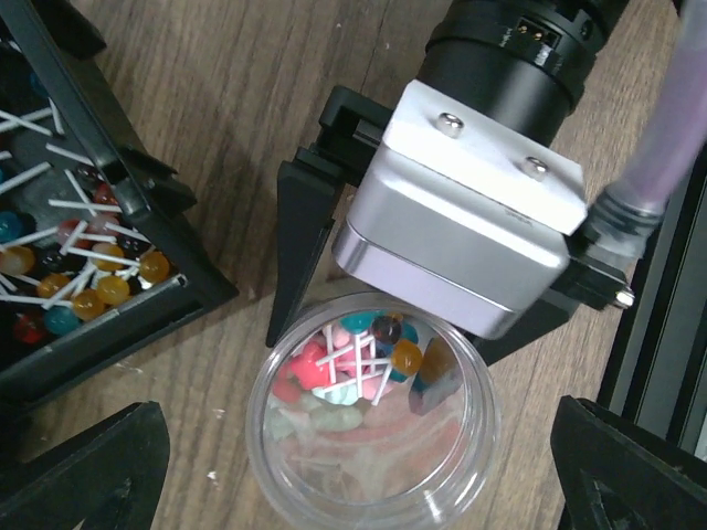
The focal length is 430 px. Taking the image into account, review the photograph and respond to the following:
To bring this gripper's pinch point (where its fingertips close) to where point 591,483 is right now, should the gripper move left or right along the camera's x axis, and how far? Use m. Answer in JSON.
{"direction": "right", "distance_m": 0.043}

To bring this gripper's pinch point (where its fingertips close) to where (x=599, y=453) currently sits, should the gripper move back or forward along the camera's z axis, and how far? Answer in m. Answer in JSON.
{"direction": "back", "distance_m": 0.019}

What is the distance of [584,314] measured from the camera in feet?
0.797

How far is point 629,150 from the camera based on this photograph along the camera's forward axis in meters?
0.242

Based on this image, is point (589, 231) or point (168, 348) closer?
point (589, 231)

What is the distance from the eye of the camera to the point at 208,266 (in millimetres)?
180

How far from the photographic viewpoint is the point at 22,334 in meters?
0.209

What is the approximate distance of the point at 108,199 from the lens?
208mm

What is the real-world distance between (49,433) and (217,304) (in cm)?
12.4

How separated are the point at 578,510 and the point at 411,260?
0.193 feet

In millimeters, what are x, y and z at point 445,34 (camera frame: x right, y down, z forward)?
(30, -79, 145)

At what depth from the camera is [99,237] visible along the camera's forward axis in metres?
0.198

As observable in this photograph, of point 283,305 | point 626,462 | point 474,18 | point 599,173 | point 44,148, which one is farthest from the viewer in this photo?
point 599,173

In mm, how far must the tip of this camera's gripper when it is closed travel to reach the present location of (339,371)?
109

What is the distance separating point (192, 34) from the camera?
222 mm

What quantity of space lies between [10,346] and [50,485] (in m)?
0.198

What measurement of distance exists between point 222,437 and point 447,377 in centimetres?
13.8

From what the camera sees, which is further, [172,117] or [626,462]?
[172,117]

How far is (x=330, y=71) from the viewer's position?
22.8 cm

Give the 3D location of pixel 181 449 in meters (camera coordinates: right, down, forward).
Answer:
(-0.094, 0.096, 0.228)

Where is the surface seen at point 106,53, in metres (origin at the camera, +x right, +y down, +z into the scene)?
(-0.129, -0.110, 0.219)

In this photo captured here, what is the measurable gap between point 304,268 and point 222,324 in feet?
0.317

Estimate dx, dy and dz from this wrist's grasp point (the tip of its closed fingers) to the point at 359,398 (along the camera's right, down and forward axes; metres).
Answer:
(0.000, 0.027, 0.112)

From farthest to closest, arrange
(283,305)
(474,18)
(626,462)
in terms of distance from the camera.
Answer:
1. (283,305)
2. (474,18)
3. (626,462)

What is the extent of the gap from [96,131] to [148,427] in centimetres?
10.8

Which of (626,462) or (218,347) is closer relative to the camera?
(626,462)

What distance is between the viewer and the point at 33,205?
216 mm
